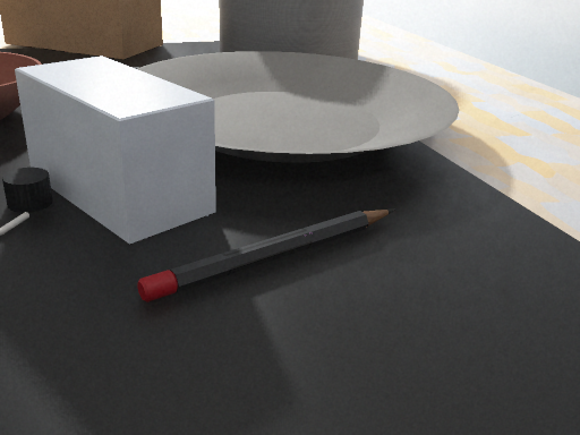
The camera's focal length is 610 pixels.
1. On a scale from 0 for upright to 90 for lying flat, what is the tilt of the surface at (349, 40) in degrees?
1 degree
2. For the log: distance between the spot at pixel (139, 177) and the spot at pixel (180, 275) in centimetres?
5 cm
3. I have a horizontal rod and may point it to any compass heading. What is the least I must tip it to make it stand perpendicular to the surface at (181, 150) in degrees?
0 degrees
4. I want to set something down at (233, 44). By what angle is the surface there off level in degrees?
90 degrees
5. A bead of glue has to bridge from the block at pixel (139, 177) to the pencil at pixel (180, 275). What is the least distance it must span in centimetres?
4 cm
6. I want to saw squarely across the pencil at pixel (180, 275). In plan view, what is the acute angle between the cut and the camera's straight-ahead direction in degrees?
36 degrees
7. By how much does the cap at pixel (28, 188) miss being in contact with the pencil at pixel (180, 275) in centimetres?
9 cm
